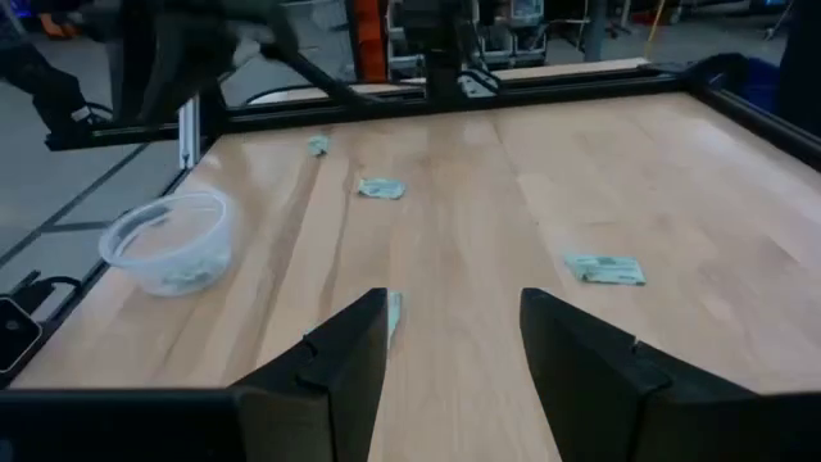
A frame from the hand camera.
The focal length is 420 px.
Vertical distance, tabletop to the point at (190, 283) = 0 inches.
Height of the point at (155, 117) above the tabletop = 6 inches.
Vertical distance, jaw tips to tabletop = 6 inches.
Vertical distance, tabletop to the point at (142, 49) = 7 inches.
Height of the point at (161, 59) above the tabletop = 7 inches.
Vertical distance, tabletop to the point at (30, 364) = 0 inches.
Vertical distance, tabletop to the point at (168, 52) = 7 inches.
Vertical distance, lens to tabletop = 10 inches.
